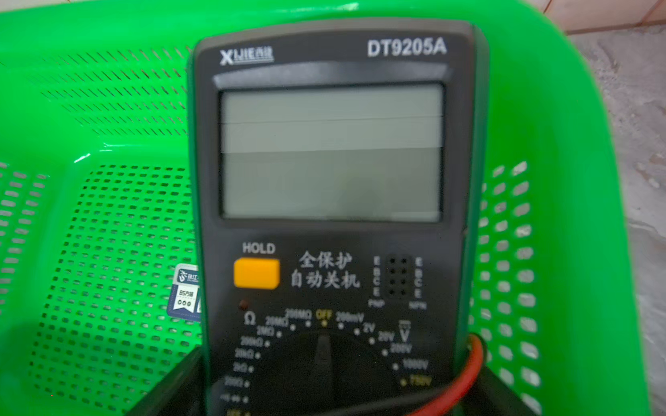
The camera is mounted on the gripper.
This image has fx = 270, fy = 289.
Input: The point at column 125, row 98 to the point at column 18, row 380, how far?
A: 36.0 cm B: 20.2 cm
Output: B
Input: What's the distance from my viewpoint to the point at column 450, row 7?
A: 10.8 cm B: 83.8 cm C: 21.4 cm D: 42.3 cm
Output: A
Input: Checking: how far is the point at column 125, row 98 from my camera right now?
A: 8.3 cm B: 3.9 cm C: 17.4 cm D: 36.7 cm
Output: C
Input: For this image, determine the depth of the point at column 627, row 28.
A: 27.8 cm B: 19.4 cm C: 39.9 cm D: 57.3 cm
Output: B
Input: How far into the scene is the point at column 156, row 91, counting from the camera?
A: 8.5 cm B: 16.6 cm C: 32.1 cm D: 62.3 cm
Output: B
